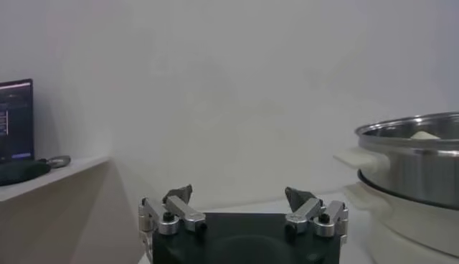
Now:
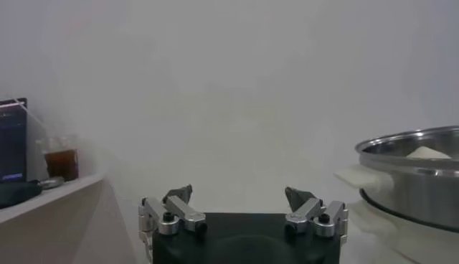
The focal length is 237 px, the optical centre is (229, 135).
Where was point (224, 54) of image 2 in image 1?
[228, 38]
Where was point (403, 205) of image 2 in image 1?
[398, 184]
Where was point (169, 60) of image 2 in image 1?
[173, 43]
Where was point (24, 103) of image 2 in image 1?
[29, 84]
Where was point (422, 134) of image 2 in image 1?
[421, 120]
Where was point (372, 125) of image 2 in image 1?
[374, 112]
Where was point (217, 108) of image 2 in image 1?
[221, 93]
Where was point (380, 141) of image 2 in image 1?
[380, 126]
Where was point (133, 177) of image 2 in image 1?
[137, 159]
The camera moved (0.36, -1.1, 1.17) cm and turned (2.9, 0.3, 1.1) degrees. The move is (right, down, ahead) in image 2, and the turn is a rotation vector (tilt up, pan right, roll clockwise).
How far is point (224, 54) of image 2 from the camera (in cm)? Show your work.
In image 1: (228, 38)
Lens distortion: small
Without the rotation = (228, 38) rotated by (-2.9, -0.3, -1.1) degrees = (225, 52)
Parallax in y = 52 − 54 = -2 px, too small to triangulate
Depth ≈ 65.7 cm
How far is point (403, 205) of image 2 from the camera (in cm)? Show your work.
In image 1: (398, 184)
Lens distortion: small
Without the rotation = (398, 184) rotated by (-2.9, -0.3, -1.1) degrees = (399, 193)
Parallax in y = 193 − 205 = -12 px
Pixels from centre = 193 − 135 = 58 px
Depth = (focal length × move down − pixels from centre × move ahead) ÷ parallax = (237 × (-1.1) − 58 × 1.17) ÷ (-12) = (-260.7 − 67.86) ÷ (-12) = -328.56 ÷ (-12) = 27.4 cm
